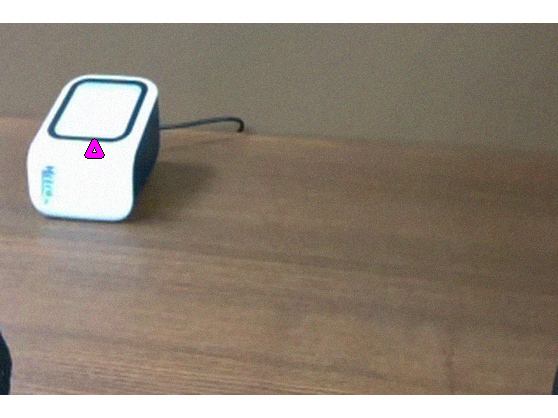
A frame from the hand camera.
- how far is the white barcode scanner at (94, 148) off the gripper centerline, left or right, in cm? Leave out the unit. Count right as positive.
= -15.2
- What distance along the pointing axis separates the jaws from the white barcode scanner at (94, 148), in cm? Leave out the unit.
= 34.1
